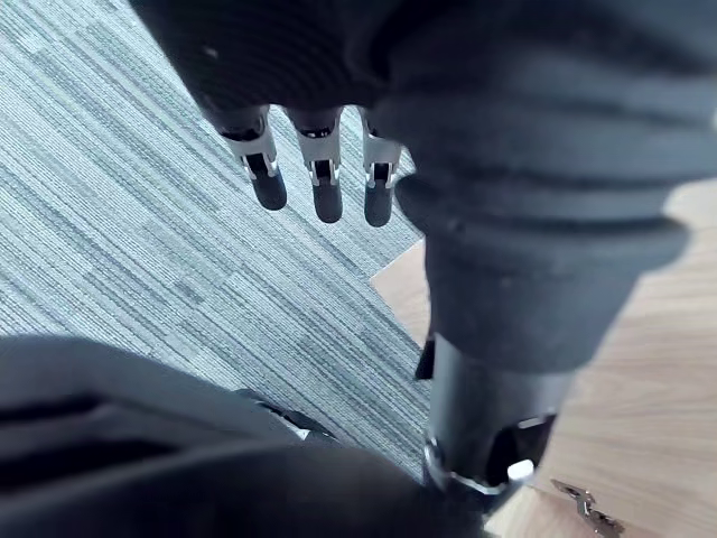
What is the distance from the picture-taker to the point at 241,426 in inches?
2.81

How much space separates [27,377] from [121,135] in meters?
0.620

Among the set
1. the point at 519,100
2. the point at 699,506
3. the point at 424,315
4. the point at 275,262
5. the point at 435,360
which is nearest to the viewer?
the point at 519,100

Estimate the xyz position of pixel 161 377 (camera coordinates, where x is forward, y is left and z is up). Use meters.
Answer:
(0.088, 0.054, -0.026)

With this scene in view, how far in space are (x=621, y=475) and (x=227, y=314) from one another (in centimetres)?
53.0

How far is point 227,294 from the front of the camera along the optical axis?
0.524m

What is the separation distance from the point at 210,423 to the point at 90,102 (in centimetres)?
68.3

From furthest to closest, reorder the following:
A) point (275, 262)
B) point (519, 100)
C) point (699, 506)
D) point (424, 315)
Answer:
point (275, 262)
point (424, 315)
point (699, 506)
point (519, 100)

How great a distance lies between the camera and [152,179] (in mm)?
530

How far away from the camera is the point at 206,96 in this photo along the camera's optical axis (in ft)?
0.280

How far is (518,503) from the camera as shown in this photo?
54.1cm

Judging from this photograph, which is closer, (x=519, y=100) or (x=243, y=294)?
(x=519, y=100)

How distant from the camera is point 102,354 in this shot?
0.085 meters

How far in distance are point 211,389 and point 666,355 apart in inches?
11.92

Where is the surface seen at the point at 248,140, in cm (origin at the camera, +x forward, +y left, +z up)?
(13.2, 4.7, 5.3)

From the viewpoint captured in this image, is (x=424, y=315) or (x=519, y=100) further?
(x=424, y=315)

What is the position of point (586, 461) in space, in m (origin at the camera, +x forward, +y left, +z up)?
(0.390, -0.249, -0.211)

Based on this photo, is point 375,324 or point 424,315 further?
point 375,324

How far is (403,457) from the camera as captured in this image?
0.548 metres

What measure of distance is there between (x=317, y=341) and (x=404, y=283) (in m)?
0.183

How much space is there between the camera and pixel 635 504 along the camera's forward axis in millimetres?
368

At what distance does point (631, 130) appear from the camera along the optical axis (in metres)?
0.040

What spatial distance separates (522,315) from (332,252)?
1.814 feet
